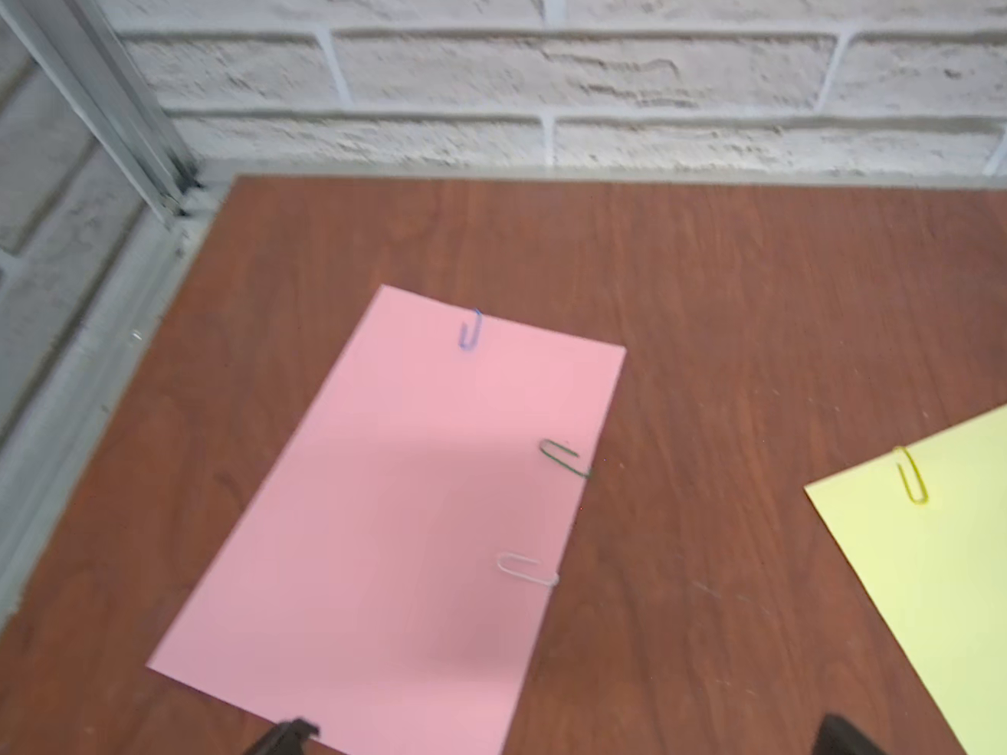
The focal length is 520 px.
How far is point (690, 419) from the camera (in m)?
0.27
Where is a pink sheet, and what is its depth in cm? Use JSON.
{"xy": [388, 526], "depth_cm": 25.1}
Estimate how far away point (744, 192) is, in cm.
35.8
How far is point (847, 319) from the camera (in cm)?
30.2
